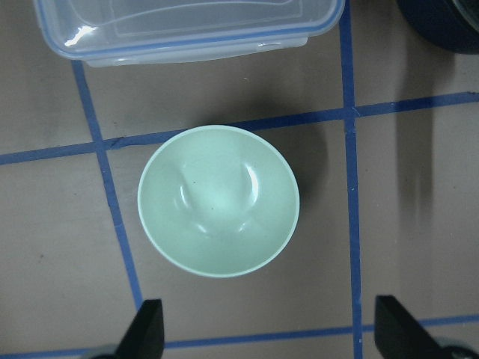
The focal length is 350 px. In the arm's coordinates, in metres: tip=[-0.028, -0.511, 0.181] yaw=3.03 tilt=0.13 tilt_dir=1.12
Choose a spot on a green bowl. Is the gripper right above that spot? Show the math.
Green bowl: pixel (218, 194)
Going straight down, the gripper lands at: (261, 197)
Gap right in the picture ≈ -0.041 m
Gap up in the picture ≈ 0.000 m
Picture right, in the arm's axes = (cos(yaw), sin(yaw)) = (cos(3.03), sin(3.03)) = (-0.994, 0.111)
Picture up, in the arm's axes = (-sin(yaw), cos(yaw)) = (-0.111, -0.994)
Move = gap right × picture right + gap up × picture up = -0.041 × (-0.994, 0.111) + 0.000 × (-0.111, -0.994) = (0.041, -0.005) m
Target = tip + move = (-0.028, -0.511) + (0.041, -0.005) = (0.013, -0.516) m
Length of the move = √(0.041² + (-0.005)²) = 0.041 m
Lined up (within 0.02 m)? 0.041 ≥ 0.02, so no
